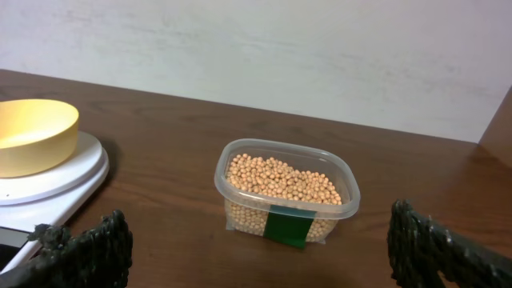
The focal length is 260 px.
The horizontal offset in the image from the tool tip to the white scale at [50, 185] is 22 cm to the left.
